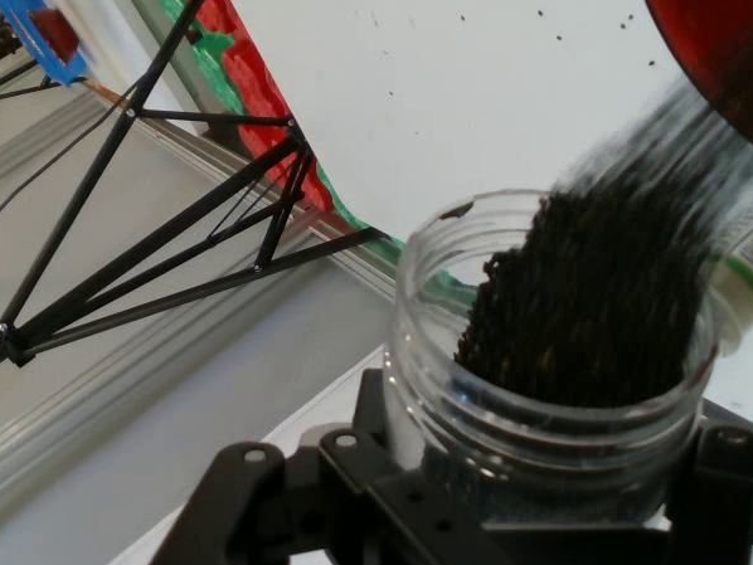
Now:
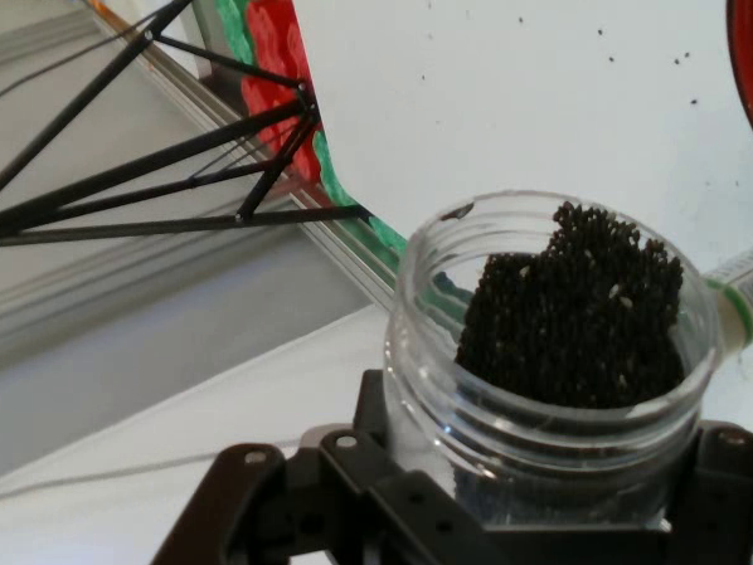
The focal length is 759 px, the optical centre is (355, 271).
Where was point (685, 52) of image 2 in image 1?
[628, 15]
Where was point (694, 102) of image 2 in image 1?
[652, 63]
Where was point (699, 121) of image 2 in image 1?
[659, 81]
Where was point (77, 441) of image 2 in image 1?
[157, 521]
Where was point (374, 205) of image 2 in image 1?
[383, 224]
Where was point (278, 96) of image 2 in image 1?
[274, 135]
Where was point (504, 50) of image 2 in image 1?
[456, 51]
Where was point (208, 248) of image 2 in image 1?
[243, 299]
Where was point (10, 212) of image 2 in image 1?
[42, 316]
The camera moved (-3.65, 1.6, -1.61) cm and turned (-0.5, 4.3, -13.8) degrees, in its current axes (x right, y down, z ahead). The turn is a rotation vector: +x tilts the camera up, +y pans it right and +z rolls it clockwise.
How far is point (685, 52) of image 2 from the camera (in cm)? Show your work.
In image 1: (628, 15)
Lens distortion: small
With the camera's turn undone = (628, 15) rotated by (0.5, -4.3, 13.8) degrees = (618, 79)
Shift in x = 618 − 685 = -67 px
Pixels from centre = 618 − 355 = 263 px
Depth = (focal length × move right − pixels from centre × move ahead) ÷ shift = (759 × (-3.65) − 263 × (-1.61)) ÷ (-67) = (-2770.35 − (-423.43)) ÷ (-67) = -2346.92 ÷ (-67) = 35.0 cm
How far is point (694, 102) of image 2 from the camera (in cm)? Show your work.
In image 1: (652, 63)
Lens distortion: small
With the camera's turn undone = (652, 63) rotated by (0.5, -4.3, 13.8) degrees = (629, 130)
Shift in x = 629 − 694 = -65 px
Pixels from centre = 629 − 355 = 274 px
Depth = (focal length × move right − pixels from centre × move ahead) ÷ shift = (759 × (-3.65) − 274 × (-1.61)) ÷ (-65) = (-2770.35 − (-441.14)) ÷ (-65) = -2329.21 ÷ (-65) = 35.8 cm
